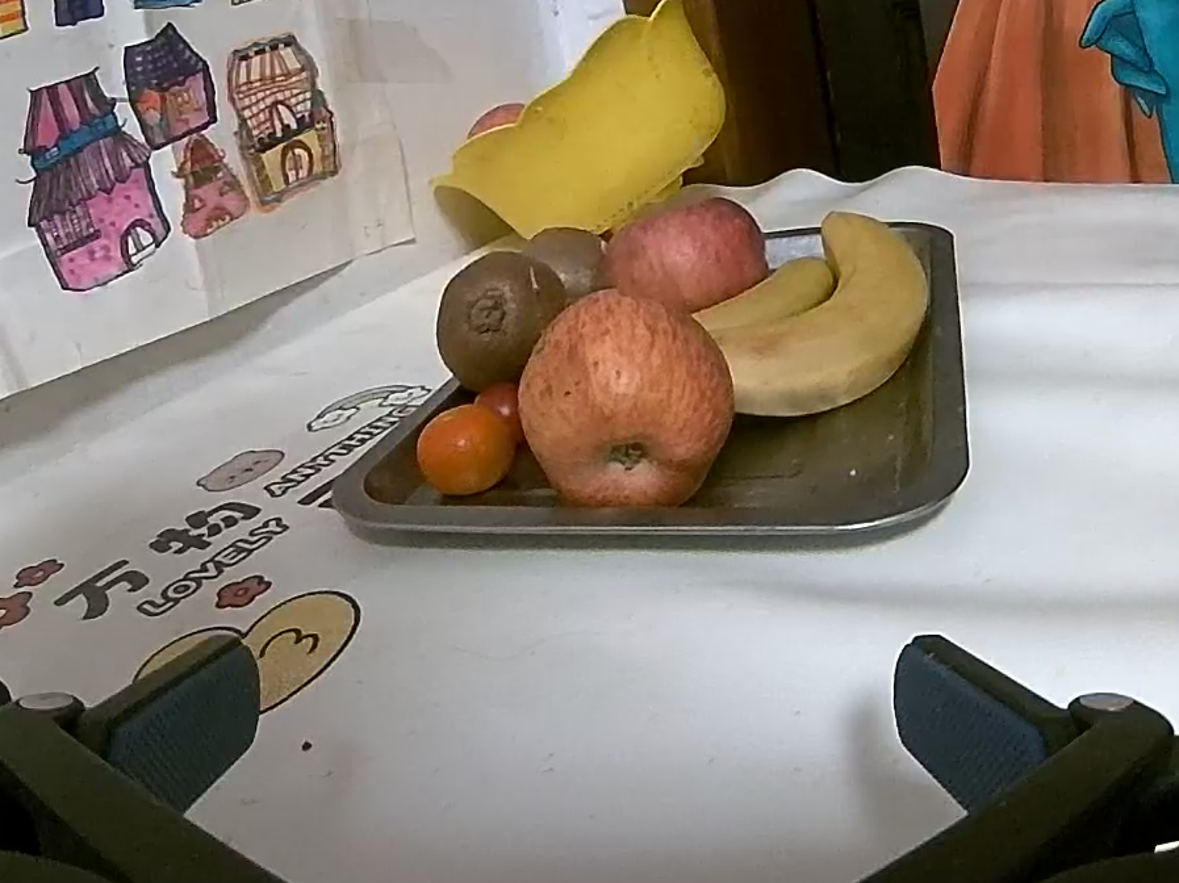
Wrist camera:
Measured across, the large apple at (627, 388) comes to 6.1 cm.
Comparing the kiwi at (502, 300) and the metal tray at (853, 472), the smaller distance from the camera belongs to the metal tray.
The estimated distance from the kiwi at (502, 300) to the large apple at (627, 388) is 11.0 cm.
